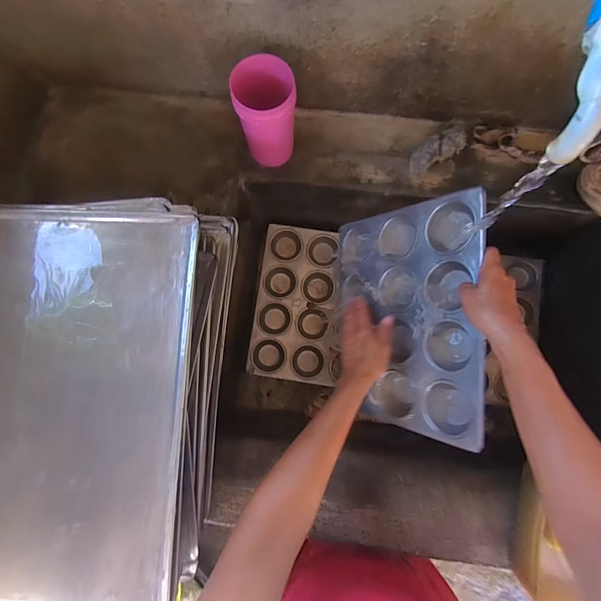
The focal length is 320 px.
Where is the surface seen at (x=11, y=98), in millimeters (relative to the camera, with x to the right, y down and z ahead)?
(-476, -332, 529)

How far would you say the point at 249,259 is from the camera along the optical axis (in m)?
0.71

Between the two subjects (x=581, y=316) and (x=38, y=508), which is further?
(x=581, y=316)

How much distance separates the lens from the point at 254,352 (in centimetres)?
69.9

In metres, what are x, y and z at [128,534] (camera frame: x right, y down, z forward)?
(-0.184, 0.251, 0.345)

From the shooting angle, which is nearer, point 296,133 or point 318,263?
point 296,133

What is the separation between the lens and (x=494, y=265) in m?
0.39

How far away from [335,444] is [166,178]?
0.50m

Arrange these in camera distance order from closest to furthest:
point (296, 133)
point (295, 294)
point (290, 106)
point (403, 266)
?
1. point (290, 106)
2. point (403, 266)
3. point (296, 133)
4. point (295, 294)

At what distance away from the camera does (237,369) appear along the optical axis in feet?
2.31

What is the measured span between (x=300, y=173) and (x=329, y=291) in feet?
0.88

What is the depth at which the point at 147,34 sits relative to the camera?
480 mm

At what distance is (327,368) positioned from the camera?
2.258 ft

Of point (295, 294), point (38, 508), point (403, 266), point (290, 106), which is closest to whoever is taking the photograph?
point (38, 508)

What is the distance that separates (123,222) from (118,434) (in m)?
0.25

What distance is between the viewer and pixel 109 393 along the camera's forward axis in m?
0.38

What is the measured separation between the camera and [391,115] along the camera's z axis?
56.7 cm

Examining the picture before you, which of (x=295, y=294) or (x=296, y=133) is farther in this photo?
(x=295, y=294)

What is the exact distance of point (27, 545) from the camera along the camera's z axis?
35.1 centimetres

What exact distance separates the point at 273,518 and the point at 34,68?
764 mm

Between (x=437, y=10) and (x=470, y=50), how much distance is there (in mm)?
77

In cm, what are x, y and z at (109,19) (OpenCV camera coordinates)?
(-27.3, -40.1, 45.9)

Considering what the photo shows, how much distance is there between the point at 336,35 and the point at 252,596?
630 mm
